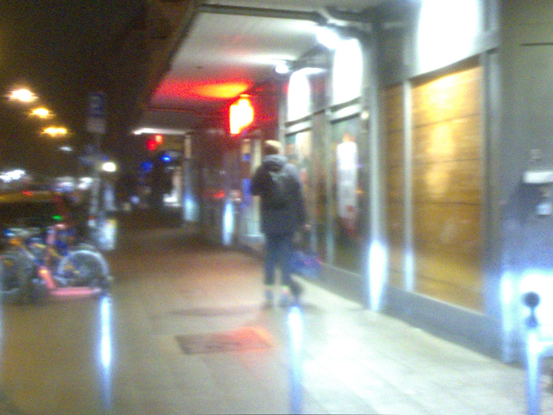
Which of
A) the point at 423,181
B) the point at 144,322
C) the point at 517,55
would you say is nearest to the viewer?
the point at 517,55

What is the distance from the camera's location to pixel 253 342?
11360mm

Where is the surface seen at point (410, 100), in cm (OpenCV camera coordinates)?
(139, -111, 1229)

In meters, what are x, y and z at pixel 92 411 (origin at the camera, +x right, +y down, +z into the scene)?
(-1.29, 1.42, 8.34)

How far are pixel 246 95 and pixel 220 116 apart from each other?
4.05 meters

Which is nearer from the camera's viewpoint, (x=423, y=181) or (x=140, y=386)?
(x=140, y=386)

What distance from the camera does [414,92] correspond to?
12090mm

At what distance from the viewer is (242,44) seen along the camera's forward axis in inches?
656

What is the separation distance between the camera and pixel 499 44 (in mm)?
9342

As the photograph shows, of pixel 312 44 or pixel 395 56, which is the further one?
pixel 312 44

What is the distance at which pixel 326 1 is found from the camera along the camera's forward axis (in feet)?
41.9

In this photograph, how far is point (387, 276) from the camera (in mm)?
13118

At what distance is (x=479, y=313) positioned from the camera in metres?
10.00

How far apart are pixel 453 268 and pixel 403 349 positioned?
0.86 metres

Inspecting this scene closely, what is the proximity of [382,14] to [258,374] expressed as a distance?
200 inches

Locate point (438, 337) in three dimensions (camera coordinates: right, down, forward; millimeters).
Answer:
(1518, 1209, 11059)

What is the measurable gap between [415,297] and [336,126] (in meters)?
4.57

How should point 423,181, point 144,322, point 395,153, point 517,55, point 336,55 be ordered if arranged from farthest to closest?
point 336,55
point 144,322
point 395,153
point 423,181
point 517,55

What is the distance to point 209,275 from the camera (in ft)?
65.6

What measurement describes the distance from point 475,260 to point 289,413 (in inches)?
108

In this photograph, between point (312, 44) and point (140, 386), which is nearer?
point (140, 386)

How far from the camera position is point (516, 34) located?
9026 mm

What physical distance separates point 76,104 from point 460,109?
34.2 ft
